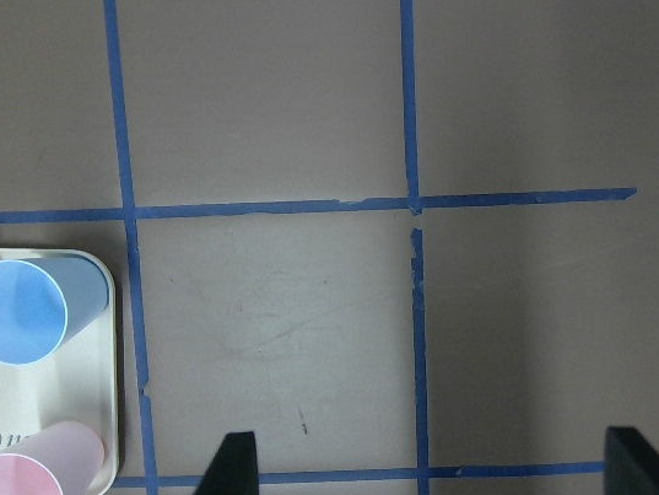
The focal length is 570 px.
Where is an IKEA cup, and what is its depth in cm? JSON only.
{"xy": [43, 301], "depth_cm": 47.0}
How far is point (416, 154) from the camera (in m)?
0.47
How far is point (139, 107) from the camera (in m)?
0.47
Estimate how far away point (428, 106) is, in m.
0.47
